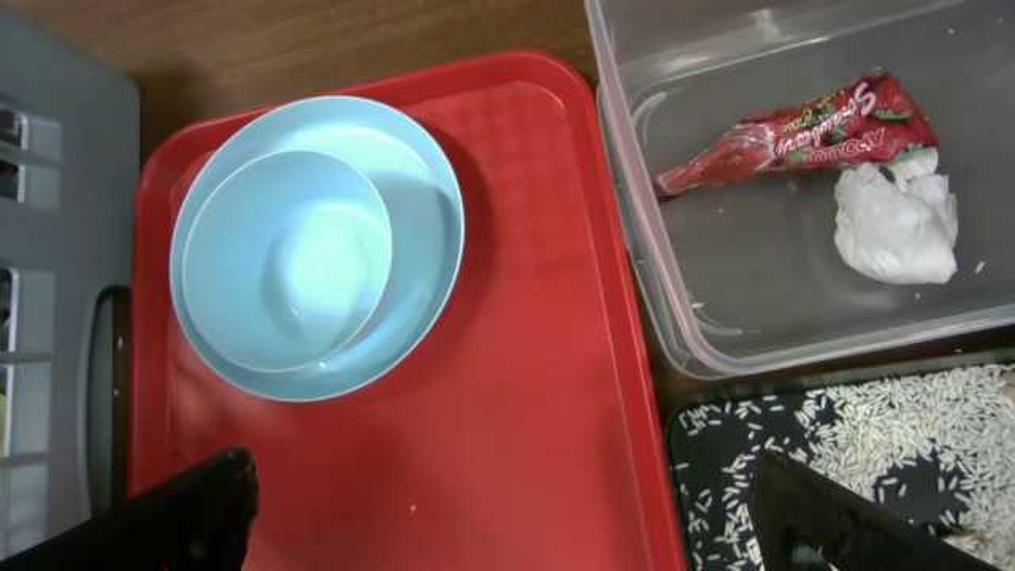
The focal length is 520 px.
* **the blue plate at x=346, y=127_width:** 18.4 centimeters
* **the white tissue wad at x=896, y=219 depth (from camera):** 23.2 centimeters
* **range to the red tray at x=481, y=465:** 27.3 centimeters
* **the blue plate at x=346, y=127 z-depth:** 32.1 centimeters
